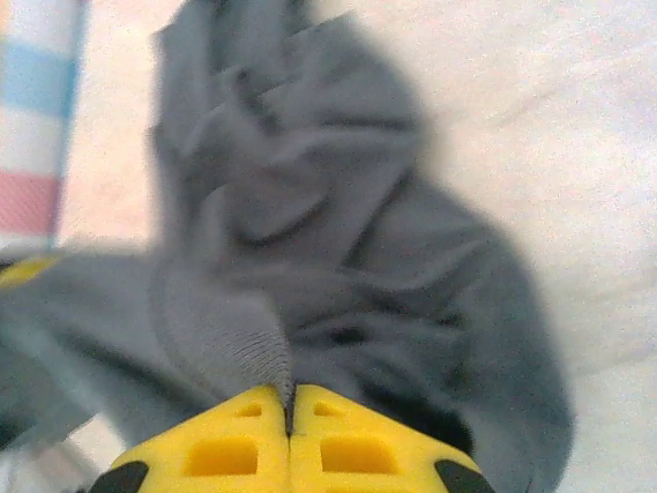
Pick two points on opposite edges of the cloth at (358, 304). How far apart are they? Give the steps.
Physical size ≈ 38.6 cm
Opposite edges: (157, 158), (566, 456)
Size in the image = √((566 − 157)² + (456 − 158)²) = 506 px
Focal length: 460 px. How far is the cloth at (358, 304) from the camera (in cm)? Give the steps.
Distance from the camera = focal length × physical size / size in the image = 460 × 38.6 / 506 = 35.1 cm
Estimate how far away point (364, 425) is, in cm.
7.3
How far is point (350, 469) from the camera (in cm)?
7.3
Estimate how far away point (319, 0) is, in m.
0.354
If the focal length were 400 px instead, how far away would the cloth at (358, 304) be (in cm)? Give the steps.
Distance from the camera = focal length × physical size / size in the image = 400 × 38.6 / 506 = 30.5 cm
